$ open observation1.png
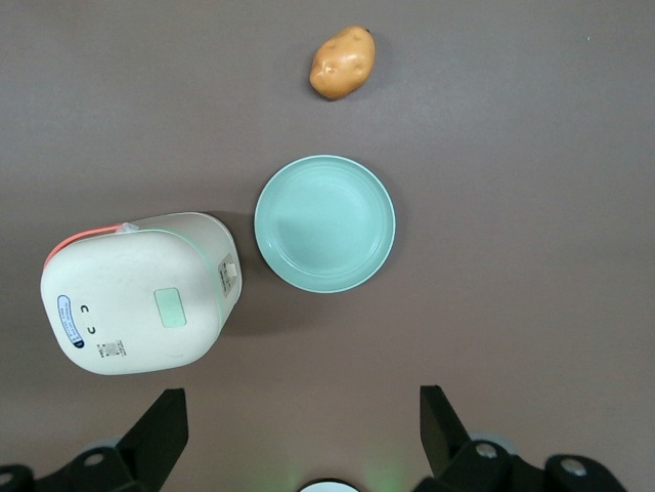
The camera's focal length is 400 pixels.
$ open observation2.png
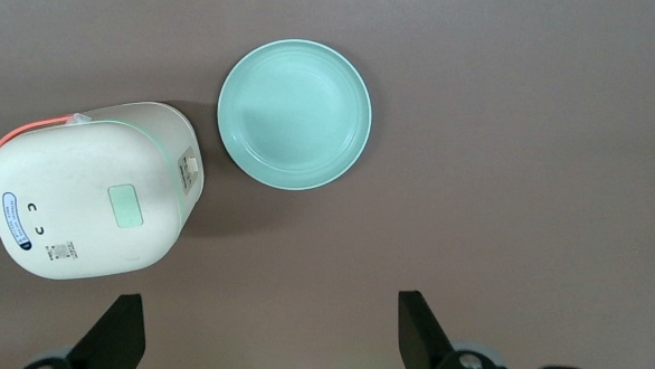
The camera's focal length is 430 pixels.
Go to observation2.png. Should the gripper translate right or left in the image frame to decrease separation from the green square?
left
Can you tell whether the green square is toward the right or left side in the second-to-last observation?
left
